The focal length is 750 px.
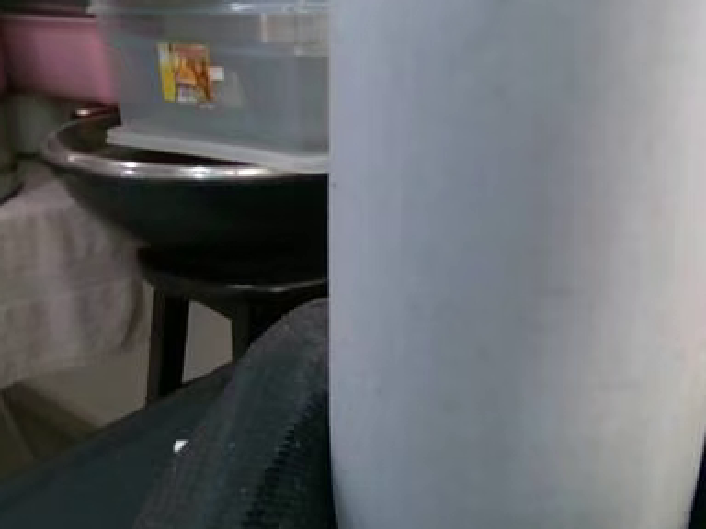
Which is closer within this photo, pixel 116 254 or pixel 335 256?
pixel 335 256

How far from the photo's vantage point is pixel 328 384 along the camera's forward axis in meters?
0.070

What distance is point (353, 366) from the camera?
61 mm

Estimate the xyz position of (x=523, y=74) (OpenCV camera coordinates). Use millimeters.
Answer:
(12, -13, 50)

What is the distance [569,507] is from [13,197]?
892 mm

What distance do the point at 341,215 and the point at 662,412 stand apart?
3.0 cm

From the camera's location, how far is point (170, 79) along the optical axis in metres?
0.648

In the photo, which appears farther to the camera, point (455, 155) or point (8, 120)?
point (8, 120)

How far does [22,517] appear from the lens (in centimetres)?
32.7

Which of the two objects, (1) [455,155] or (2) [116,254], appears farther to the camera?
(2) [116,254]

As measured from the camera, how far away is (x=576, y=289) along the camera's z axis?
53 mm

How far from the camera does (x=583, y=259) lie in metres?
0.052

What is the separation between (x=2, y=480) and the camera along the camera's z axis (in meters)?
0.350

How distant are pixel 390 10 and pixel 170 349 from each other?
0.772 metres

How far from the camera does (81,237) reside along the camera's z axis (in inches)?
35.94

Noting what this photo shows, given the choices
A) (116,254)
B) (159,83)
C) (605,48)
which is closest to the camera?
(605,48)

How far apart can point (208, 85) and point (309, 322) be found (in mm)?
576

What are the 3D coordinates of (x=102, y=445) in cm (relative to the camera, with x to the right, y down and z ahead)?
(-12.1, 8.8, 37.3)

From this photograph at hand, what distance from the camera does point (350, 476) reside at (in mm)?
64

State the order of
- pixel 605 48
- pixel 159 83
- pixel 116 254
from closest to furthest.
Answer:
pixel 605 48 → pixel 159 83 → pixel 116 254

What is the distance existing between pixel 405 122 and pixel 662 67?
19 mm

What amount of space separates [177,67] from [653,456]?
62.9cm

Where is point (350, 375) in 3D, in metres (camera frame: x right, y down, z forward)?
(0.000, 0.009, 0.061)
